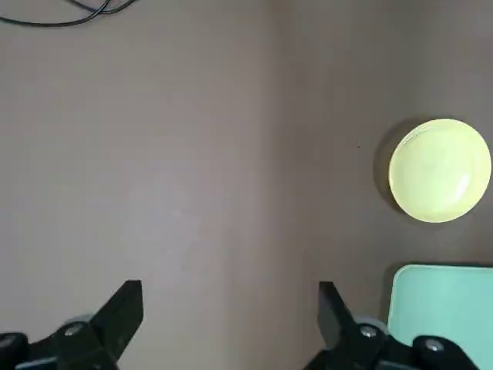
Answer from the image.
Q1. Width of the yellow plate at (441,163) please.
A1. About 0.188 m across.

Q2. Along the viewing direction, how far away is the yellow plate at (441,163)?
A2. 0.544 m from the camera.

